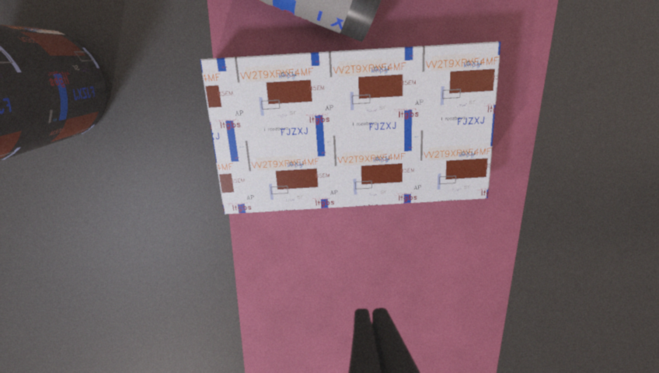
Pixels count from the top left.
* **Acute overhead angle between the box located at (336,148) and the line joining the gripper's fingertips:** 2 degrees
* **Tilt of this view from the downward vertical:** 19 degrees
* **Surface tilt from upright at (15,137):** 0 degrees
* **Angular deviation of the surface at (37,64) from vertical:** 0 degrees
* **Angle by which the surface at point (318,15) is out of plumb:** 31 degrees
